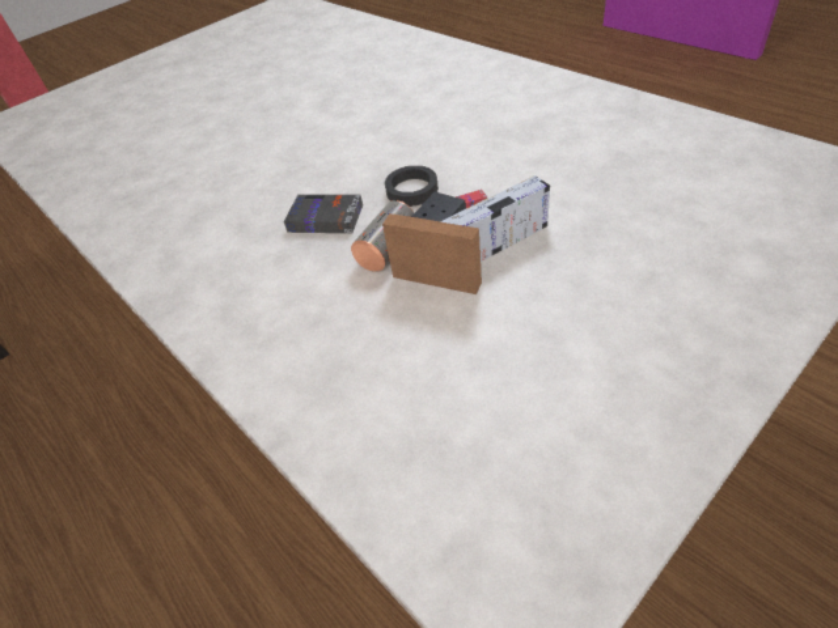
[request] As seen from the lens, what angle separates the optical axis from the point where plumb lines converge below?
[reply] 43°.
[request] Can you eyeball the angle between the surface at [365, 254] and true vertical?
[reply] 1°.
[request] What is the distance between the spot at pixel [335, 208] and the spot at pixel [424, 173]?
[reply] 19.4 centimeters.
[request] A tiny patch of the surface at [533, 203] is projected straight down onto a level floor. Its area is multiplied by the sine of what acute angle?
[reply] 0°.
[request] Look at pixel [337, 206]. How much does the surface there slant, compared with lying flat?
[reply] 0°.
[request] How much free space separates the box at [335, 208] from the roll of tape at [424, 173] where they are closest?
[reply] 5.0 centimeters.
